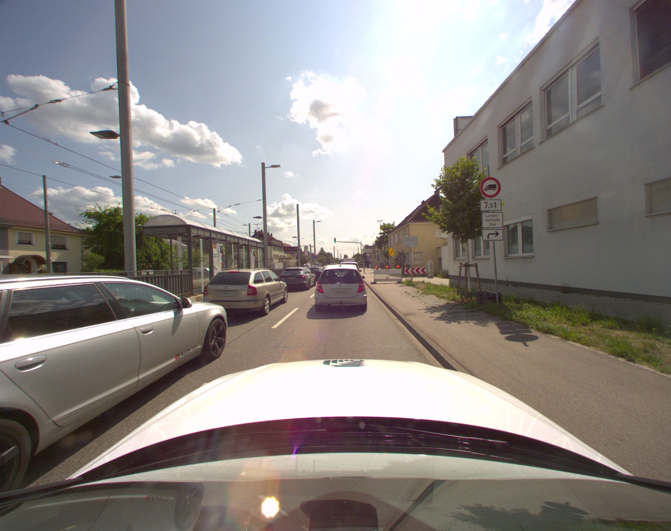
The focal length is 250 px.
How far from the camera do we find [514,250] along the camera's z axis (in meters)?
12.5

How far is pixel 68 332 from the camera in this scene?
2.41 meters

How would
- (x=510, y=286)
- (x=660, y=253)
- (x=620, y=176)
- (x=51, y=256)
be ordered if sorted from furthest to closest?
(x=51, y=256)
(x=510, y=286)
(x=620, y=176)
(x=660, y=253)

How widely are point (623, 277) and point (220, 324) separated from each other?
1110 centimetres

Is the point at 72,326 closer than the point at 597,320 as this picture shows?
Yes

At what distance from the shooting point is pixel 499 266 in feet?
44.1

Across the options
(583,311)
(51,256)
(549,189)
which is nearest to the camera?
(583,311)

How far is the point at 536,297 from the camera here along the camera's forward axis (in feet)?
28.4

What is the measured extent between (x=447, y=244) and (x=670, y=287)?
44.1 feet

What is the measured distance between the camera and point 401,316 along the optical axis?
6867 millimetres

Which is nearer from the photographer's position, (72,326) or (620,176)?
(72,326)

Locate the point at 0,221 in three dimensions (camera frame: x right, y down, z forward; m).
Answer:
(-31.45, -3.92, 23.27)

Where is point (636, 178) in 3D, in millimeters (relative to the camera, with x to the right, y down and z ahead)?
(8411, -2388, 7125)

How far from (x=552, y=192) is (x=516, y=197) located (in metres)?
2.11

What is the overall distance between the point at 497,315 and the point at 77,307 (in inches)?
288

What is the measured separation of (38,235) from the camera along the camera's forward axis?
85.9 feet

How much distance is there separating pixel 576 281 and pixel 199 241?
15.7m

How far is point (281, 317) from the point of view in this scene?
7458 millimetres

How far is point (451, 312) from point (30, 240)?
39608 mm

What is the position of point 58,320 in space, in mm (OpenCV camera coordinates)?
(-2694, 535, 2404)

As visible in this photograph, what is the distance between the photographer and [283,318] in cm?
737

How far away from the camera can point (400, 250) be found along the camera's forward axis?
33751mm

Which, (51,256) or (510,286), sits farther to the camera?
(51,256)
